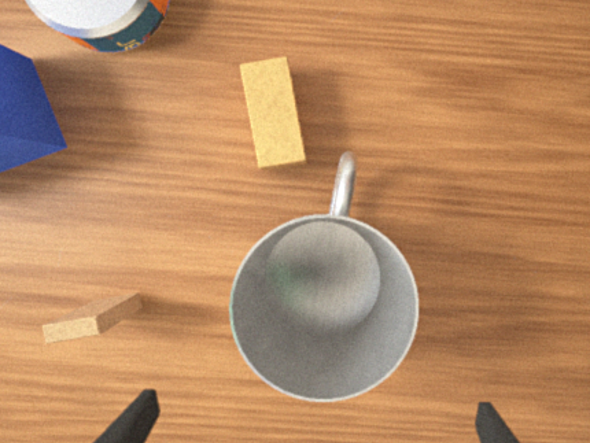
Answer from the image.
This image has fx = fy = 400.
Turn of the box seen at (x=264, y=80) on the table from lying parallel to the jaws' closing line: 79°
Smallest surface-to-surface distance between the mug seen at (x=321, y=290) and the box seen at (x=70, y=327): 8.3 centimeters
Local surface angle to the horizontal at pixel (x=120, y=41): 90°
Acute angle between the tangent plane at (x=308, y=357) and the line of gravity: 7°
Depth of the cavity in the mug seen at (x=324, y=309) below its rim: 7.5 centimeters
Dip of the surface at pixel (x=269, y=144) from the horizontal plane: 0°
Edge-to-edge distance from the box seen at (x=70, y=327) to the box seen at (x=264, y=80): 12.6 centimeters
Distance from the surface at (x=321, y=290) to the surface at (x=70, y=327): 15.5 centimeters
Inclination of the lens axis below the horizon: 85°
